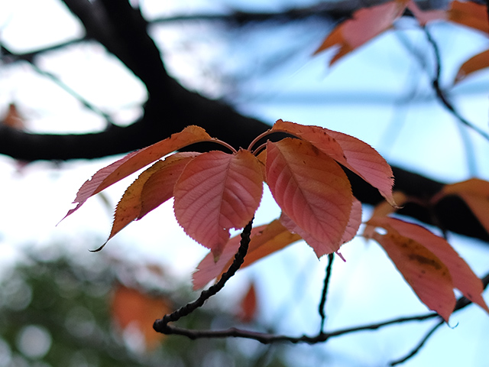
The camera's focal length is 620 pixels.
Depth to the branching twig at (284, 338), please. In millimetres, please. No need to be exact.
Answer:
466 millimetres
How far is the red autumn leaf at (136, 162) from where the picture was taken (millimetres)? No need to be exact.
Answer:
334 millimetres
